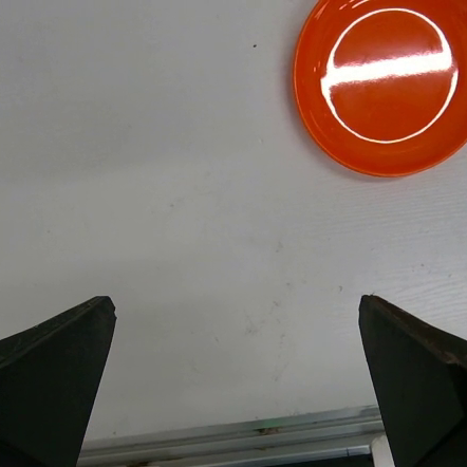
Q: How far forward, along the gripper's axis, is the orange plate near (395, 76) from the tips of the jaws (centimeters)?
A: 22.3
Q: Is the target, the orange plate near (395, 76), left or right of where the fingers are?
A: right
